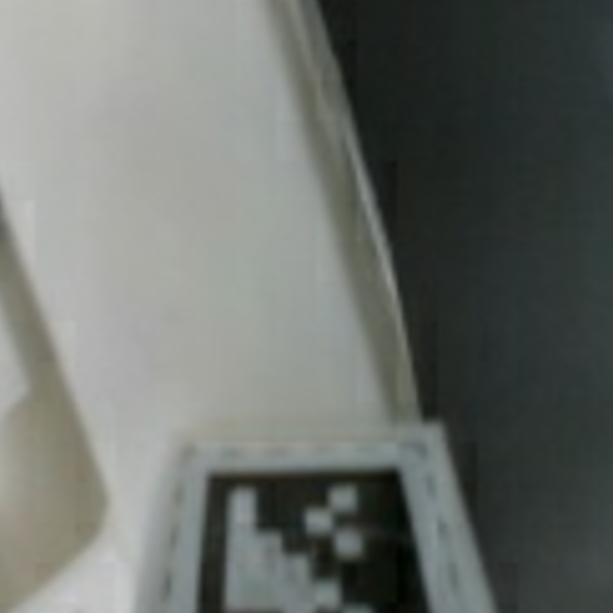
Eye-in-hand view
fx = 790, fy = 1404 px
How far does pixel 560,163 lie from the point of view of this shot (cm)? Answer in JSON.
Answer:
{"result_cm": 18.5}
How far does pixel 560,163 sit from pixel 509,399 (cm)? Answer in JSON.
Answer:
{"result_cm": 3.4}
Depth of pixel 530,52 from the viewer (cm)? Answer in JSON.
Answer:
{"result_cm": 18.1}
